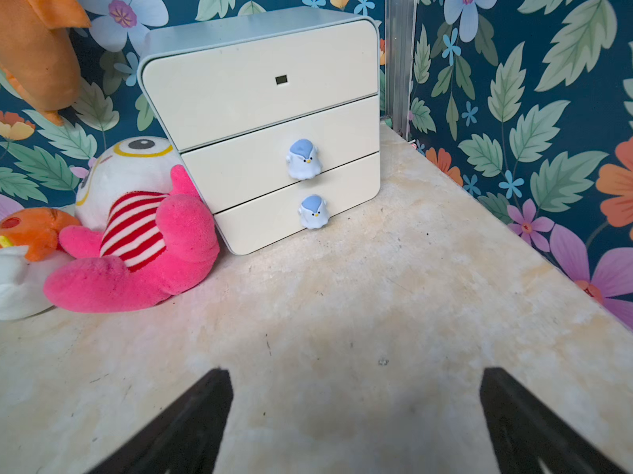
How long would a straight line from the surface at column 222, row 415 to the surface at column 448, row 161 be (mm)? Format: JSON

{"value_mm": 403}

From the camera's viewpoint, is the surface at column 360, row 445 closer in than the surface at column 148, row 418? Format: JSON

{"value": true}

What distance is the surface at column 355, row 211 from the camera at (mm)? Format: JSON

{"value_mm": 309}

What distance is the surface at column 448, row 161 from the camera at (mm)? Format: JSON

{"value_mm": 383}

